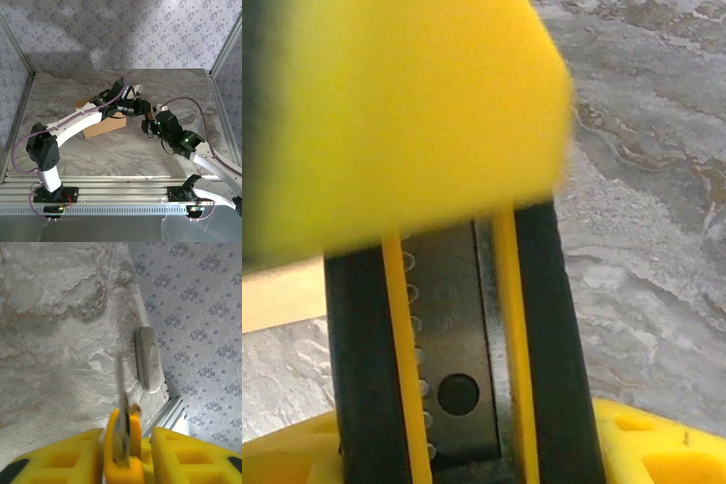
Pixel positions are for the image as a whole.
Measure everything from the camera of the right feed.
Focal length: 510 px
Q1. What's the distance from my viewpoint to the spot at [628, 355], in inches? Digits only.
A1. 10.9

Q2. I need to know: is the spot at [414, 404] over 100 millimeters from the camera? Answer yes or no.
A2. No.

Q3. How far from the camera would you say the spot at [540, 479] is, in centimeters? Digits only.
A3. 6.3

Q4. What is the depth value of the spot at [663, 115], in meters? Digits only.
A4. 0.329

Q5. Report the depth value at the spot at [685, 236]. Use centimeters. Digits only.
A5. 29.2

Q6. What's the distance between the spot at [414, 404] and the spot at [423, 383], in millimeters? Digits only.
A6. 9

